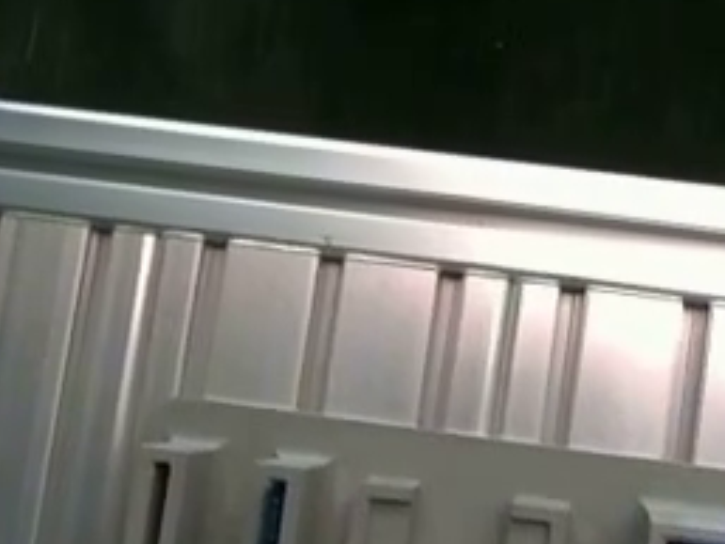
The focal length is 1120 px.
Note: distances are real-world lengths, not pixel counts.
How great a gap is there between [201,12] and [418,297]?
0.948 m

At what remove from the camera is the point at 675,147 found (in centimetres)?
111.0

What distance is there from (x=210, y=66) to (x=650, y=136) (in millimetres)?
473

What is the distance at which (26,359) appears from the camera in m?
0.378

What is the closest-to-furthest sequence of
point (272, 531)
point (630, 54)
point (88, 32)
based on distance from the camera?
point (272, 531), point (630, 54), point (88, 32)

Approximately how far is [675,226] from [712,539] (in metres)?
0.098

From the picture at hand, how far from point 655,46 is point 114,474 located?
35.22 inches

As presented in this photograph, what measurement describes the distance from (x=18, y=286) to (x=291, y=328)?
9.0 cm

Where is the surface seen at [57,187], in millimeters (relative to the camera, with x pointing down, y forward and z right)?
(-27, 380, -96)

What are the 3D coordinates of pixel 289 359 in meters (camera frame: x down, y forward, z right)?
(0.028, 0.362, -0.022)

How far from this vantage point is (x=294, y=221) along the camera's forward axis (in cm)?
36.4

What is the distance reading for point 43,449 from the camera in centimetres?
37.5

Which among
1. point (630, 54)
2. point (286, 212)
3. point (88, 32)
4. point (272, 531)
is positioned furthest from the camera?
point (88, 32)

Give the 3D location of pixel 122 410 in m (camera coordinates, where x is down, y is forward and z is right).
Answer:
(0.044, 0.371, -0.075)

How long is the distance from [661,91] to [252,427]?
0.865 meters

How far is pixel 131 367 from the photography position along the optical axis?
37.2 centimetres

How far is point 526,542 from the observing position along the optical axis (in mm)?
330

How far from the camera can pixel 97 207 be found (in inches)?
14.84

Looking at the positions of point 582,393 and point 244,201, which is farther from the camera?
point 244,201

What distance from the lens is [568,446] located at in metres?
0.341

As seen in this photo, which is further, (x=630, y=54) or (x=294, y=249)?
(x=630, y=54)

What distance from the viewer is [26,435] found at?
376 millimetres

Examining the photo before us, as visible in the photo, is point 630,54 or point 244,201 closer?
point 244,201
